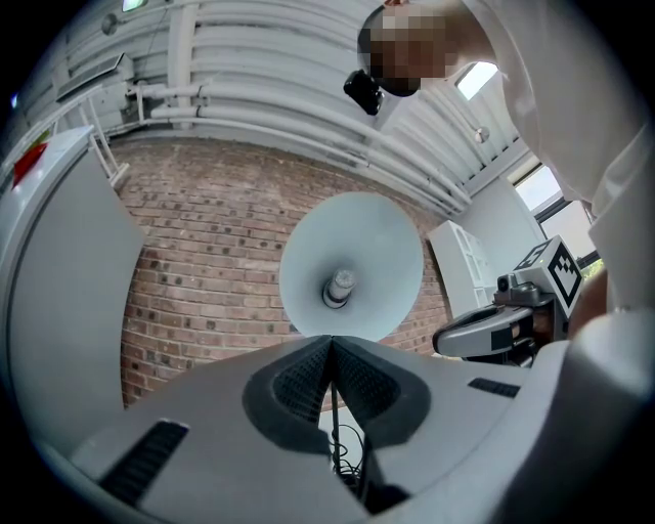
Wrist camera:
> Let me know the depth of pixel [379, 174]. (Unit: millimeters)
Maybe 1546 mm.
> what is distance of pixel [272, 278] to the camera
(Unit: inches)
About 28.4 in.
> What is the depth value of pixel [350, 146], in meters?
1.199 m or so.
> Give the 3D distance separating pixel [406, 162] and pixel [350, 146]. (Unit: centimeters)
Just about 74.1 cm.
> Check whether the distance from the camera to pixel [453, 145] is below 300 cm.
yep
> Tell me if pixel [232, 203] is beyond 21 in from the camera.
yep
